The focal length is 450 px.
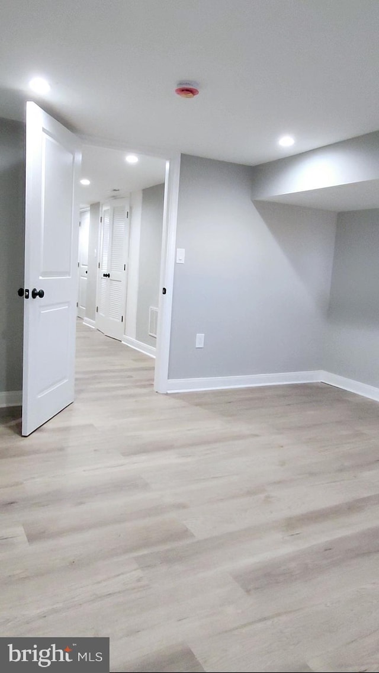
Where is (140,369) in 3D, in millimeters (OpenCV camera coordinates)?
(-548, 375, 5059)

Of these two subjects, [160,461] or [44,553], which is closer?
[44,553]

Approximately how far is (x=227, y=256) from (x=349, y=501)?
101 inches

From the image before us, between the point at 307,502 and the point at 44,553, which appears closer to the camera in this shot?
the point at 44,553

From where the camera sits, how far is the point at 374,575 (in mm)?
1817

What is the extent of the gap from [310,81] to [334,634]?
244 cm

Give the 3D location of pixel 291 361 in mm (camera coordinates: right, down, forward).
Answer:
(1117, 275, 4934)

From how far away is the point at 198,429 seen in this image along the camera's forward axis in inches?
130

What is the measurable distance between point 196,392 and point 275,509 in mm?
2088

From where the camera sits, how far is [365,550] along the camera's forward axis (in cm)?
198

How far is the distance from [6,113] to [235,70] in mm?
1825

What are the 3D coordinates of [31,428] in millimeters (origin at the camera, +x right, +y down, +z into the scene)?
(-1037, 599, 2953)

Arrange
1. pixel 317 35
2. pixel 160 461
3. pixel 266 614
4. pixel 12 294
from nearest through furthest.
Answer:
1. pixel 266 614
2. pixel 317 35
3. pixel 160 461
4. pixel 12 294

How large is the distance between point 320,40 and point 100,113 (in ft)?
5.37

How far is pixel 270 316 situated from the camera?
466cm

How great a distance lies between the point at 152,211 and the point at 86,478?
4112mm

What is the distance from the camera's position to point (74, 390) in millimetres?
3893

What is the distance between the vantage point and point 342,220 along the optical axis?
15.9 feet

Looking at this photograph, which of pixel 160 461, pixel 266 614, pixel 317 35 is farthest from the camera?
pixel 160 461

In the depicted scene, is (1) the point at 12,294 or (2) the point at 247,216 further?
(2) the point at 247,216

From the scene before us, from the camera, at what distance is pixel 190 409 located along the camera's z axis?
12.3ft

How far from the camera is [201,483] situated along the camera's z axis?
2.49 m

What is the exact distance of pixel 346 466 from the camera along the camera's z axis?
285 centimetres
